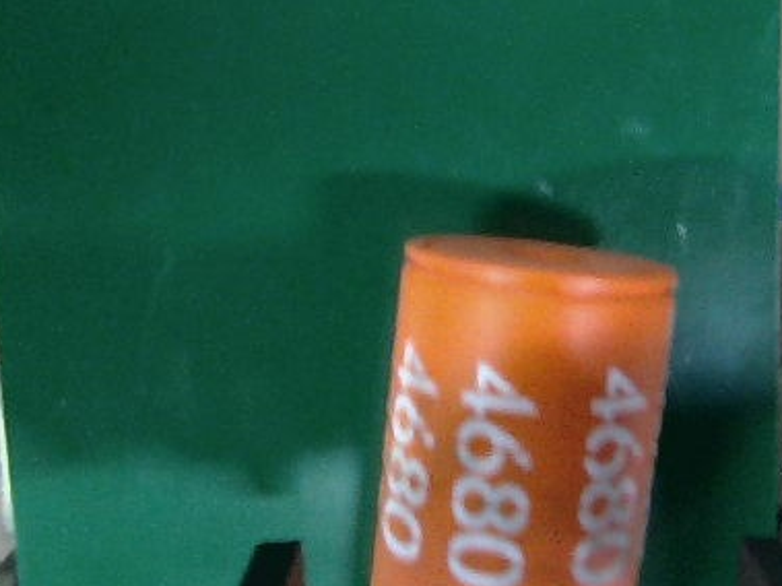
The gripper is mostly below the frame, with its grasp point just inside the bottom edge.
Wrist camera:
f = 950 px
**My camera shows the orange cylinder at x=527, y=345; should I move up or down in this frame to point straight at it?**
Up

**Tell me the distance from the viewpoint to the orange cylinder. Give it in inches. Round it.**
Approximately 6 inches

